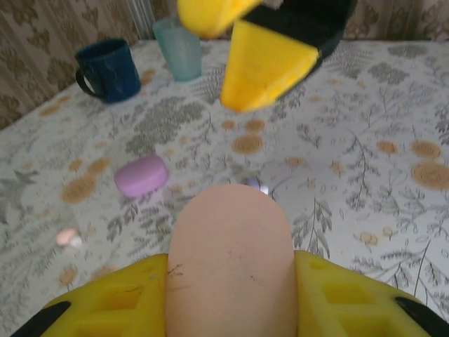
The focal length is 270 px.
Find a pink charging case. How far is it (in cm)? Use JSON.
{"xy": [144, 175], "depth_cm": 30.3}
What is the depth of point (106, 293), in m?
0.07
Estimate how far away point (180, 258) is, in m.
0.08
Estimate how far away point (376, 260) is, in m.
0.22
